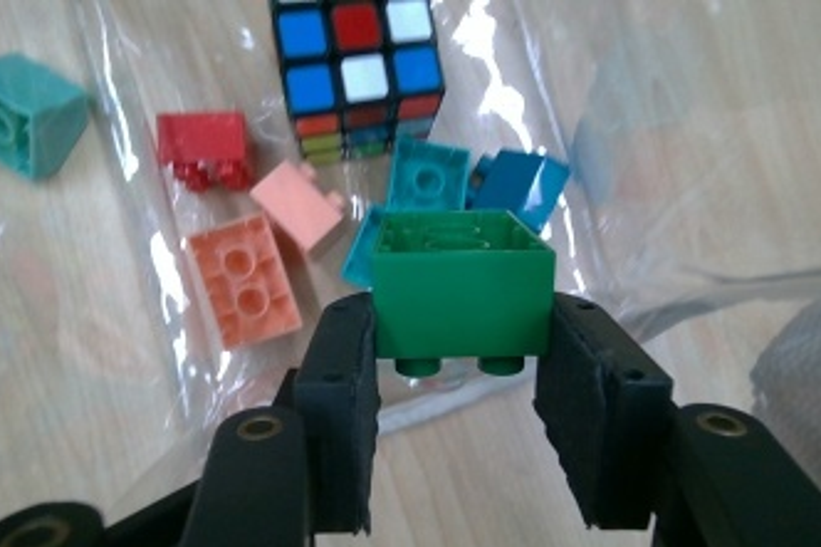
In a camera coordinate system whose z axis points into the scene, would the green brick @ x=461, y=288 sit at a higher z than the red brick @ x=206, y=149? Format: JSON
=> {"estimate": "no"}
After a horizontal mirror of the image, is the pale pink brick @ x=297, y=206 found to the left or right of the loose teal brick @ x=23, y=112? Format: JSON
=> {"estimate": "left"}
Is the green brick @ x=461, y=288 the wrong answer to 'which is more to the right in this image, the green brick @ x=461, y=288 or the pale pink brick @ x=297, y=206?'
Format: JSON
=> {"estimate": "no"}
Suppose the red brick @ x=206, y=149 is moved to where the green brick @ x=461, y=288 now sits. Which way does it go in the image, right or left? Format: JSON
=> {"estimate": "right"}
